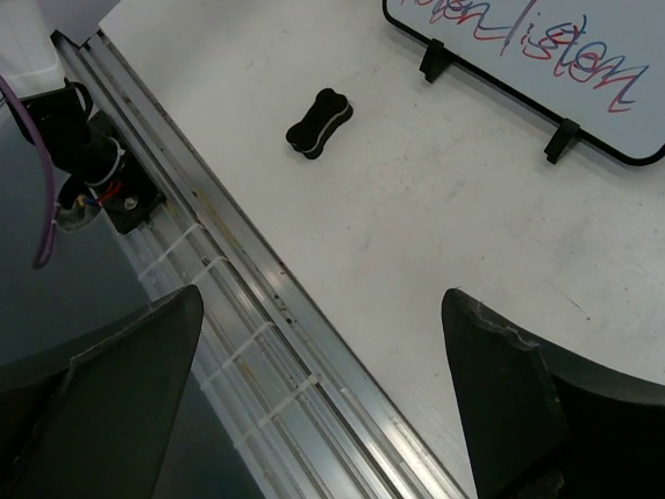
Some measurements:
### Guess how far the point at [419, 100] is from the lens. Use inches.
around 17.7 inches

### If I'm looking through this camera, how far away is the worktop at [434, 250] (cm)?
around 39.7 centimetres

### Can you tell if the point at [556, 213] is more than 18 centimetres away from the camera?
yep

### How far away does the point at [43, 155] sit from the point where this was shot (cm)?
around 48.7 centimetres

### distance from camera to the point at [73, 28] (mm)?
around 744 millimetres

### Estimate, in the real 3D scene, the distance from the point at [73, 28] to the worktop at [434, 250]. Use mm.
around 719 millimetres

